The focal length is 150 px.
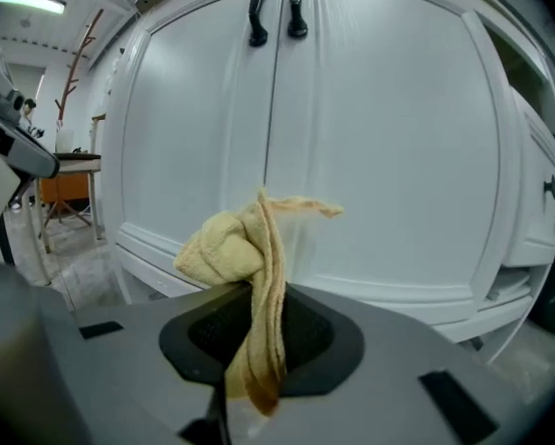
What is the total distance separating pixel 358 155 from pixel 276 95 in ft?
0.259

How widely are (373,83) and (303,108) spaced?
0.202 feet

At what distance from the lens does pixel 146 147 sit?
140mm

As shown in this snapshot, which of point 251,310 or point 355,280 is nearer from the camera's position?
point 251,310

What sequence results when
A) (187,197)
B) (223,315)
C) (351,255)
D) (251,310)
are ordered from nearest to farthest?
(223,315) < (251,310) < (351,255) < (187,197)

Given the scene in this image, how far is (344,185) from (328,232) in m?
0.037

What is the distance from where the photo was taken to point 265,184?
0.118 meters

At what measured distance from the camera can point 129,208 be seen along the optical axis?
173 millimetres

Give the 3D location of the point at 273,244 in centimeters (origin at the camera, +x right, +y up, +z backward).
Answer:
(-0.2, -1.4, -9.8)

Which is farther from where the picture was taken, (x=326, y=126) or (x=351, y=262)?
(x=351, y=262)

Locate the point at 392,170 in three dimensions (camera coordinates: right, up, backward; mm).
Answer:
(86, 36, -94)

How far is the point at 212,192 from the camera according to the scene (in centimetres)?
13.2

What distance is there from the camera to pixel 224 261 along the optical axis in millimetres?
95

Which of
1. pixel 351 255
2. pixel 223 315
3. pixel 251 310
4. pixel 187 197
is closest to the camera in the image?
pixel 223 315

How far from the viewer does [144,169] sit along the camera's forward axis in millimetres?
148

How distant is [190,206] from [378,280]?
0.628ft

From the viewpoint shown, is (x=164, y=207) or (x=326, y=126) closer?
(x=326, y=126)

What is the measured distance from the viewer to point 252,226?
0.101 metres

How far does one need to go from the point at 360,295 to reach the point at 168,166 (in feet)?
0.766

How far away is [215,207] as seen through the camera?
0.135m

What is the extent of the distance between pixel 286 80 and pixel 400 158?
0.354 ft

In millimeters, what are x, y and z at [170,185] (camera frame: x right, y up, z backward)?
(-119, 39, -143)

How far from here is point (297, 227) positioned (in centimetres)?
12.0
